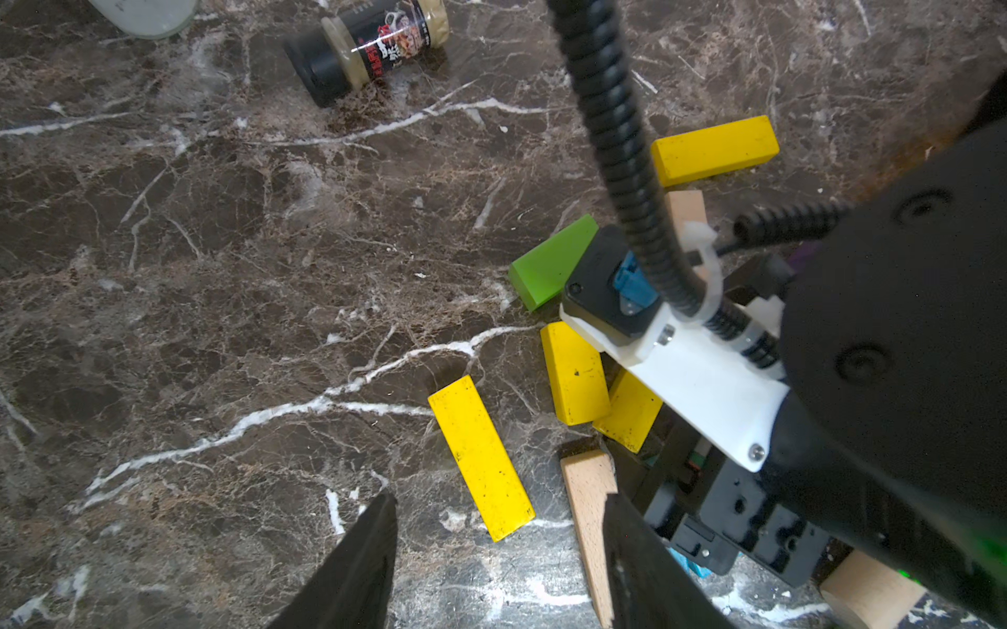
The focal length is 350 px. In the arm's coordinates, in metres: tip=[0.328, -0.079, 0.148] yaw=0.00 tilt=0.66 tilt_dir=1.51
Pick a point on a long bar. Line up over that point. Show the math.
Long bar: at (479, 457)
Where the gripper would land: (488, 441)
Error right in the picture: about -0.006 m
Error up in the picture: about -0.008 m
Picture right, in the arm's axes = (cos(yaw), sin(yaw)) = (cos(0.00), sin(0.00)) = (1.000, 0.000)
Picture up, in the arm's axes = (-sin(yaw), cos(yaw)) = (0.000, 1.000)
Move = error right * picture right + error up * picture up = -0.006 * (1.000, 0.000) + (-0.008) * (0.000, 1.000) = (-0.006, -0.008) m
Goal = tip + move = (0.328, -0.079) + (-0.006, -0.008) = (0.322, -0.087) m
Distance to move = sqrt((-0.006)^2 + (-0.008)^2) = 0.010 m
Lined up before moving (within 0.02 m)? 0.010 < 0.02, so yes
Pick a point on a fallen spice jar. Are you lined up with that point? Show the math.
Fallen spice jar: at (371, 49)
Where the gripper would land: (488, 441)
Error right in the picture: about -0.080 m
Error up in the picture: about 0.236 m
Picture right, in the arm's axes = (cos(yaw), sin(yaw)) = (cos(0.00), sin(0.00)) = (1.000, 0.000)
Picture up, in the arm's axes = (-sin(yaw), cos(yaw)) = (0.000, 1.000)
Move = error right * picture right + error up * picture up = -0.080 * (1.000, 0.000) + 0.236 * (0.000, 1.000) = (-0.080, 0.236) m
Goal = tip + move = (0.328, -0.079) + (-0.080, 0.236) = (0.248, 0.157) m
Distance to move = sqrt((-0.080)^2 + 0.236^2) = 0.249 m
Lined up (within 0.02 m)? 0.249 >= 0.02, so no
